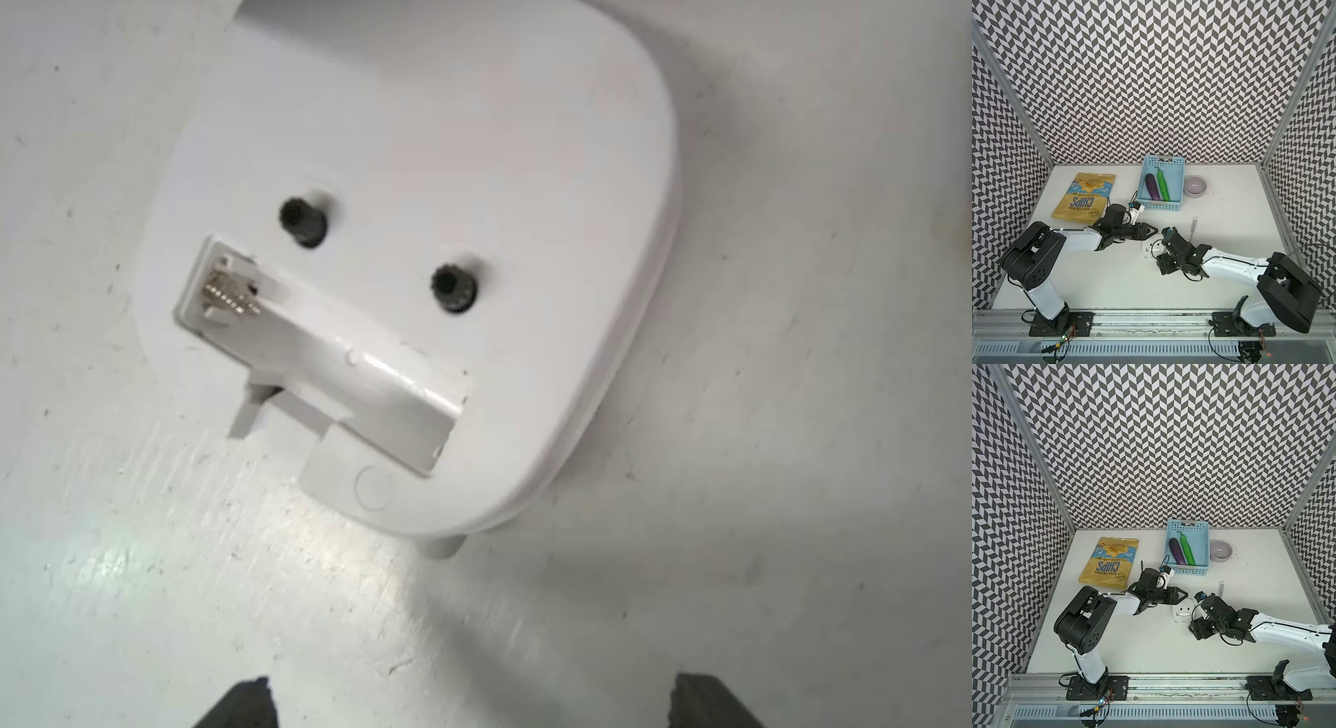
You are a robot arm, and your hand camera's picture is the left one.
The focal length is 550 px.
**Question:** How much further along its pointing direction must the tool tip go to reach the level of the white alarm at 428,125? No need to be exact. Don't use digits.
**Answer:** four centimetres

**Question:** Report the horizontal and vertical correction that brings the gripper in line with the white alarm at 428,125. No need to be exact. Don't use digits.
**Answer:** left zero centimetres, then up eight centimetres

